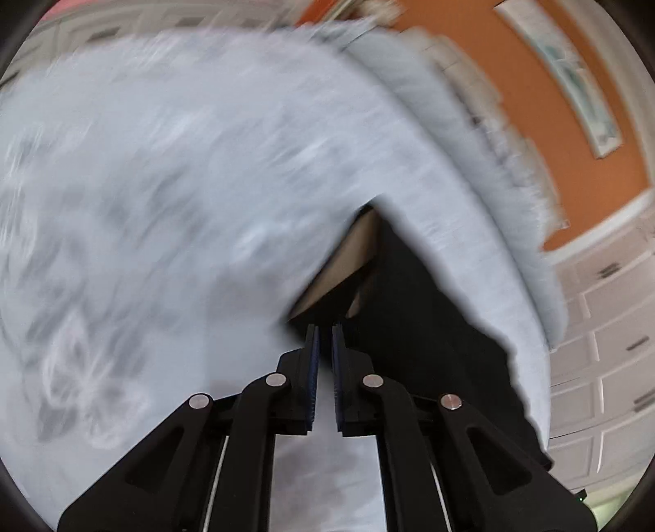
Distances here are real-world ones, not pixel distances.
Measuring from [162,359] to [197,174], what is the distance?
0.446 feet

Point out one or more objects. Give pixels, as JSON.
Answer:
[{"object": "pants", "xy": [422, 327]}]

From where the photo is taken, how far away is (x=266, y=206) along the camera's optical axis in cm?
19.6

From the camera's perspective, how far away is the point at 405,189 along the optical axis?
374 mm

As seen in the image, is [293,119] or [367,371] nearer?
[367,371]

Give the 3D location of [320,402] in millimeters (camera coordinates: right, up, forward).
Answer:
(-4, -93, 155)

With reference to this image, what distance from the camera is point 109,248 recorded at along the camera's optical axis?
4.37 inches

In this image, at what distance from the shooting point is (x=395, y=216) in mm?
315

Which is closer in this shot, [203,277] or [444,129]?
[203,277]

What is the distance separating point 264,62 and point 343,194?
297 millimetres

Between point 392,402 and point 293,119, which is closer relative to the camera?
point 392,402

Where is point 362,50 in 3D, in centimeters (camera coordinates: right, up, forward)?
(12.4, 73.5, 62.0)

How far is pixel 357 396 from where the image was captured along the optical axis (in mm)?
71

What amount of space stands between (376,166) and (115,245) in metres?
0.336

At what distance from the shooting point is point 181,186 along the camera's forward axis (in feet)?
0.512

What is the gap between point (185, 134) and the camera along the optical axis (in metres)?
0.173

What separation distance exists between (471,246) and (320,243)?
0.408 m

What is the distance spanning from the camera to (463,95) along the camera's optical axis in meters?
0.860
